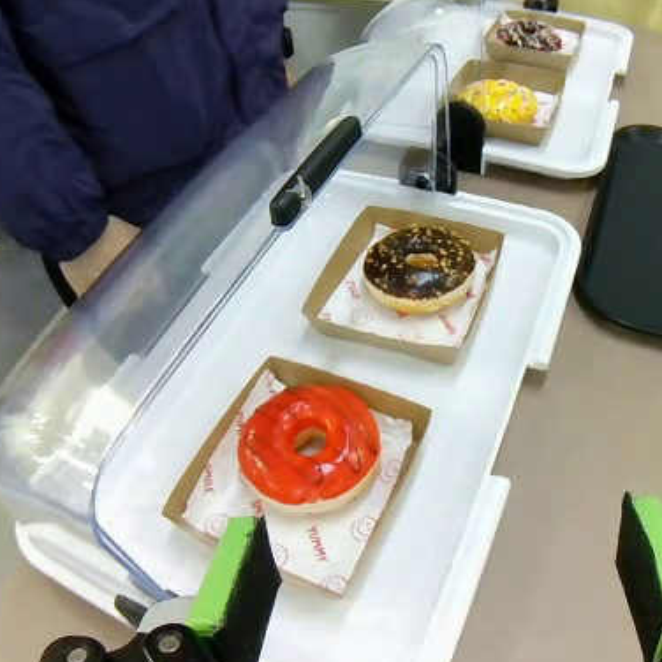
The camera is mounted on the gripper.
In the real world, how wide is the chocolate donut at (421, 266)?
My estimate is 9.4cm.
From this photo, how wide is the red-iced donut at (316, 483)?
Something like 9.2cm.
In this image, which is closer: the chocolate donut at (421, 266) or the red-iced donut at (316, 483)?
The red-iced donut is in front.
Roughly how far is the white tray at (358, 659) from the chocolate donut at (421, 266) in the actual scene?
Approximately 31.7cm.
